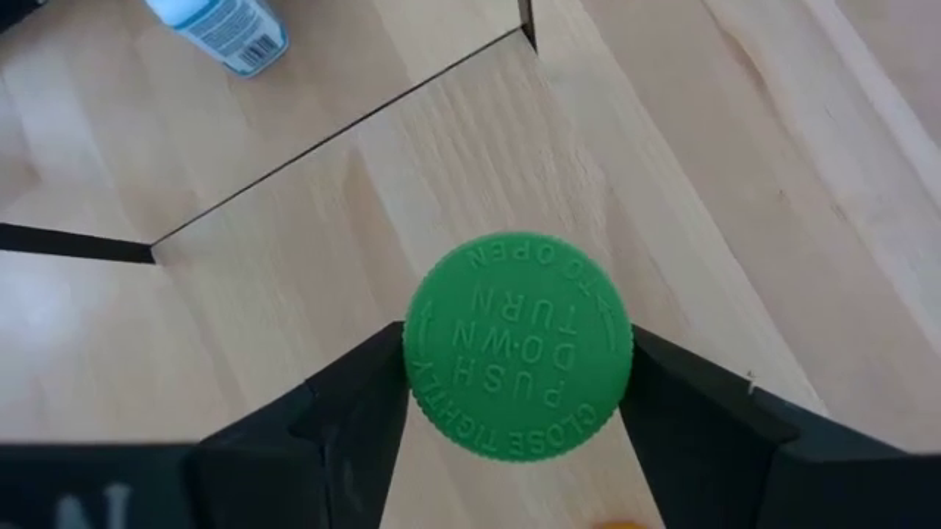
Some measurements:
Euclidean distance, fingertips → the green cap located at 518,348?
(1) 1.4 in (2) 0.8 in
2
